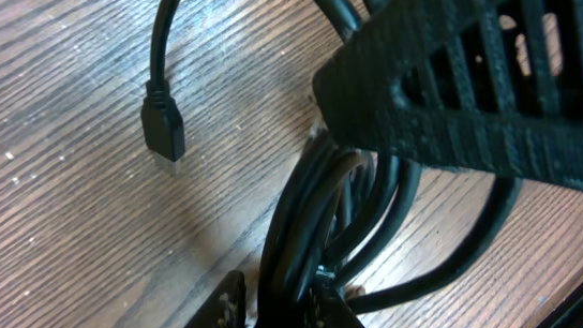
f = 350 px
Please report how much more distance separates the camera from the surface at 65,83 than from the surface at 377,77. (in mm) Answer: 89
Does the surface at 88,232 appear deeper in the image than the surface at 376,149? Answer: yes
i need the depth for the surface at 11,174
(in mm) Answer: 144
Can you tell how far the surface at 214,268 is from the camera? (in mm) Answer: 174
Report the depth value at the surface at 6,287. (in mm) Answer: 148
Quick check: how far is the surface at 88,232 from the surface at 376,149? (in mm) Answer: 146
